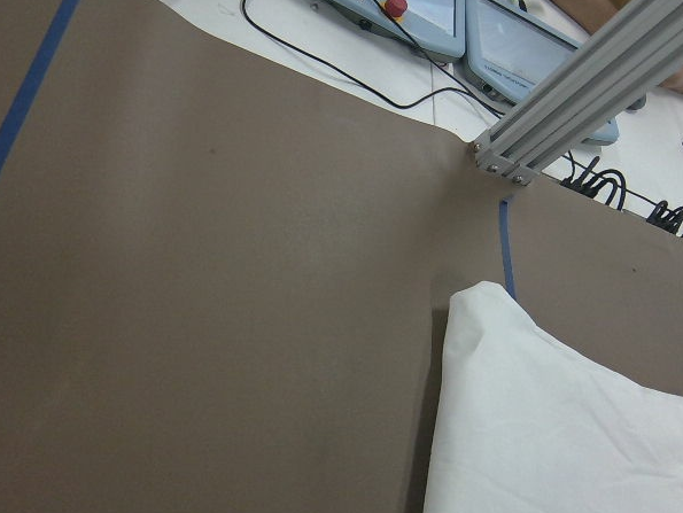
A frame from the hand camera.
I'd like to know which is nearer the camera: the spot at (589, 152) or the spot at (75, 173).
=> That's the spot at (75, 173).
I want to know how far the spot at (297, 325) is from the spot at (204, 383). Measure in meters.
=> Estimated: 0.074 m.
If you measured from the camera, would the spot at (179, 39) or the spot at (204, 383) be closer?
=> Going with the spot at (204, 383).
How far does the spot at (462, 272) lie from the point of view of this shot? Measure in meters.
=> Looks like 0.453 m.
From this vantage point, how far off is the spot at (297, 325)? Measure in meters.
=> It's 0.356 m away.
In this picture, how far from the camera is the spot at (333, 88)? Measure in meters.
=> Somewhere near 0.478 m.
